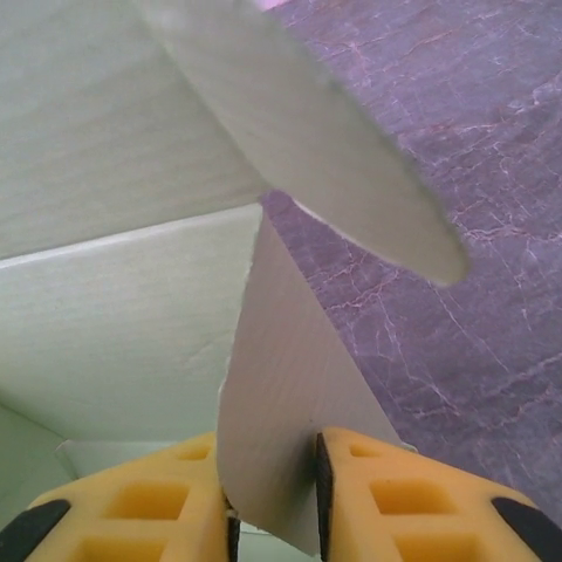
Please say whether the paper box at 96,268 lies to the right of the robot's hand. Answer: no
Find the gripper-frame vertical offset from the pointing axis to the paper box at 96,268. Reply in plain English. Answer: It's 33 millimeters up.
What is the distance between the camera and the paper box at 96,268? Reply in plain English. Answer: Maybe 93 millimeters.
